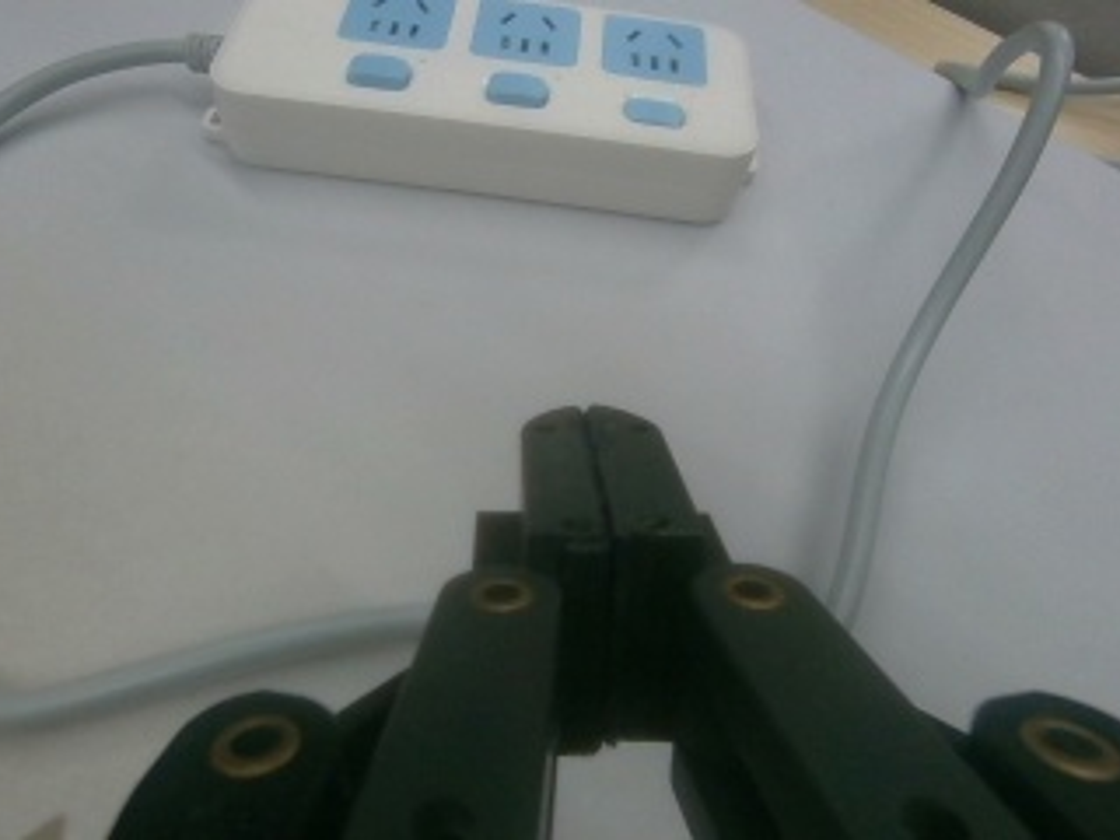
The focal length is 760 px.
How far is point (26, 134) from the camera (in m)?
0.24
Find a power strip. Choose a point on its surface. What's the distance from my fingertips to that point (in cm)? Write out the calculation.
Where the fingertips would meet: pixel (577, 464), depth ≈ 11.2 cm
Power strip: pixel (575, 106), depth ≈ 22.9 cm
Ahead = object depth - fingertip depth = 22.9 - 11.2 = 11.7 cm
Right of the fingertips ≈ 0.9 cm
Down from the fingertips ≈ -10.1 cm
Straight-line distance = √(ahead² + right² + down²) = √(11.7² + 0.9² + (-10.1)²) = 15.5 cm
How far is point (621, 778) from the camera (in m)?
0.16
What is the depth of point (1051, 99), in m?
0.19
